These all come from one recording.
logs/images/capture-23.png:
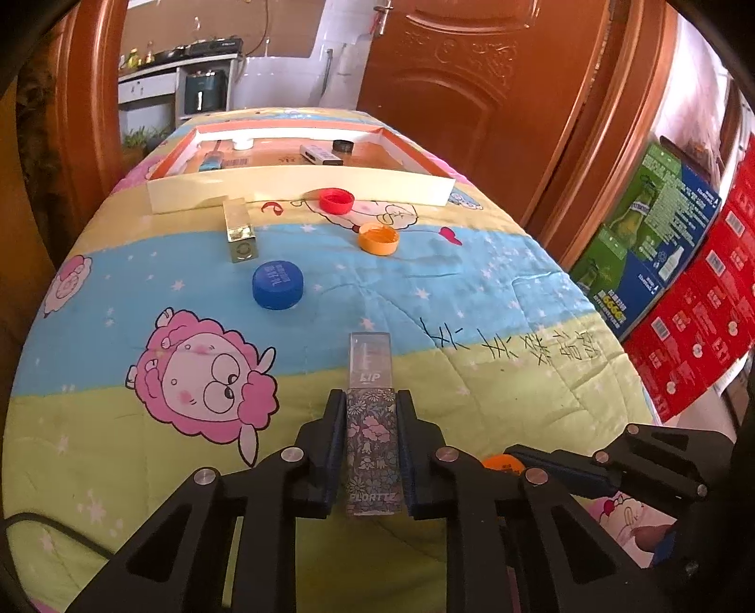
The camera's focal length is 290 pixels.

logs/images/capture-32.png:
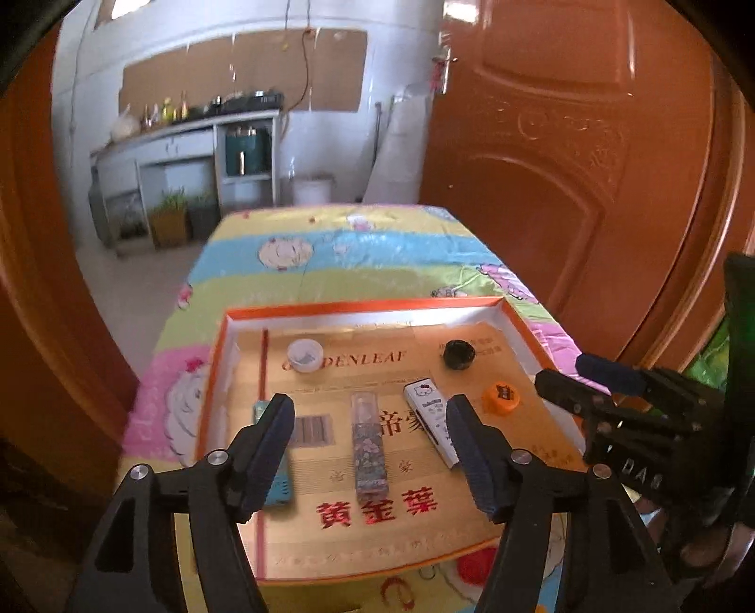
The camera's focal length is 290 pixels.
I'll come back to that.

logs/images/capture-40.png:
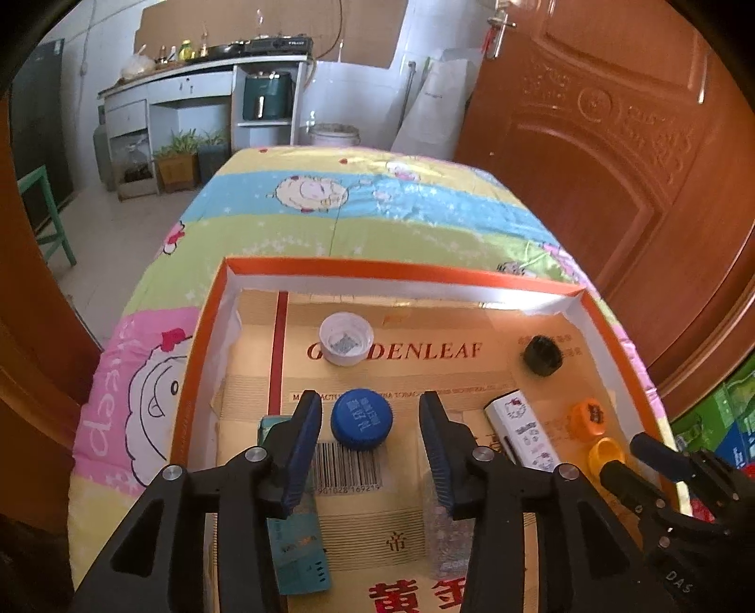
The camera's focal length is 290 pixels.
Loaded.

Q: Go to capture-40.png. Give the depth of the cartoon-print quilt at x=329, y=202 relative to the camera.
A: 29.4 cm
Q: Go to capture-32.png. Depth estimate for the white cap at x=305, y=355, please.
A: 24.7 cm
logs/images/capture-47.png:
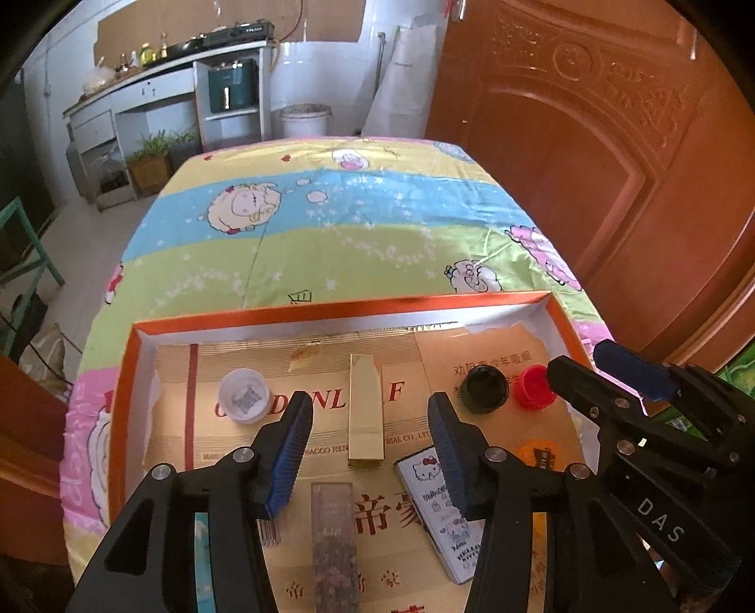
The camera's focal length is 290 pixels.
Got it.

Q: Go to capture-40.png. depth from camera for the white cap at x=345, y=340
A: 16.2 cm
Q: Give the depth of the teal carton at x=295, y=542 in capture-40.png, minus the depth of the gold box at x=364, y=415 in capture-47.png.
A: -6.2 cm
